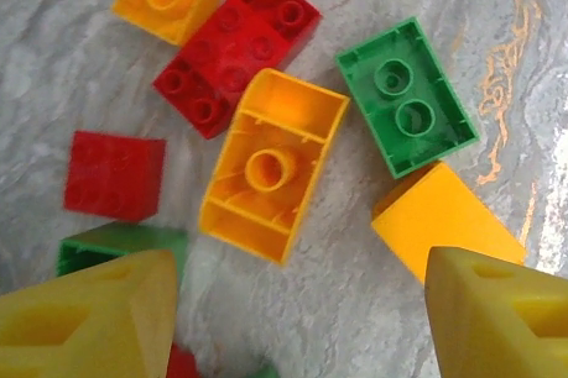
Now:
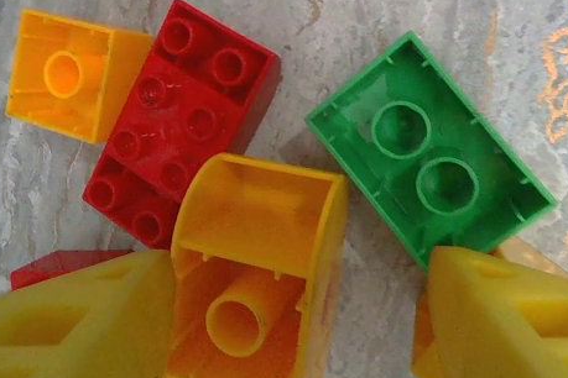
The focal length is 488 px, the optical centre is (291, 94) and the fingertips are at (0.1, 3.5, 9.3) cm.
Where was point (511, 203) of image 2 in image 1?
[451, 135]
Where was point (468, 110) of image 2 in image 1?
[438, 72]
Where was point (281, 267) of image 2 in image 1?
[309, 135]
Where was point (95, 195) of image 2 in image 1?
[167, 81]
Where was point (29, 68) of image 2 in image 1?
out of view
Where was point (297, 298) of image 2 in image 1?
[314, 156]
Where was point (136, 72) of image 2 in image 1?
[220, 3]
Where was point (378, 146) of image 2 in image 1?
[376, 85]
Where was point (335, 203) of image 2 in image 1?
[344, 113]
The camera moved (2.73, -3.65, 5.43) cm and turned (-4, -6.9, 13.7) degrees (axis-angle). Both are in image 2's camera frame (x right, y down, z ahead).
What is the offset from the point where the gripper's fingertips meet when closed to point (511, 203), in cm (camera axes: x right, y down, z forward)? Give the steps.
In image 1: (451, 135)
Lens distortion: small
Corrected for the turn = (451, 135) rotated by (4, 6.9, -13.7) degrees = (520, 54)
Disparity in y = 54 - 203 = -149 px
Pixels from centre = 54 - 94 = -40 px
Depth = (focal length * move down - pixels from centre * move ahead) / disparity = (488 * (-3.65) - (-40) * 5.43) / (-149) = (-1781.2 - (-217.2)) / (-149) = -1564 / (-149) = 10.5 cm
Right of the camera = (x - centre x) * depth / focal length = (511 - 291) * 10.5 / 488 = 4.7 cm
Down from the camera = (y - centre y) * depth / focal length = (203 - 94) * 10.5 / 488 = 2.3 cm
Offset = (right, down, depth) - fingertips = (4.7, 2.3, 10.5) - (0.1, 3.5, 9.3) = (4.6, -1.2, 1.2) cm
Between the fingers? no
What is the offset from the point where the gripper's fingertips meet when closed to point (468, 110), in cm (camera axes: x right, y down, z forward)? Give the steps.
In image 1: (438, 72)
Lens distortion: small
Corrected for the turn = (438, 72) rotated by (4, 6.9, -13.7) degrees = (492, -7)
Disparity in y = -7 - 110 = -117 px
Pixels from centre = -7 - 94 = -101 px
Depth = (focal length * move down - pixels from centre * move ahead) / disparity = (488 * (-3.65) - (-101) * 5.43) / (-117) = (-1781.2 - (-548.43)) / (-117) = -1232.77 / (-117) = 10.5 cm
Right of the camera = (x - centre x) * depth / focal length = (468 - 291) * 10.5 / 488 = 3.8 cm
Down from the camera = (y - centre y) * depth / focal length = (110 - 94) * 10.5 / 488 = 0.3 cm
Offset = (right, down, depth) - fingertips = (3.8, 0.3, 10.5) - (0.1, 3.5, 9.3) = (3.7, -3.2, 1.2) cm
Between the fingers? no
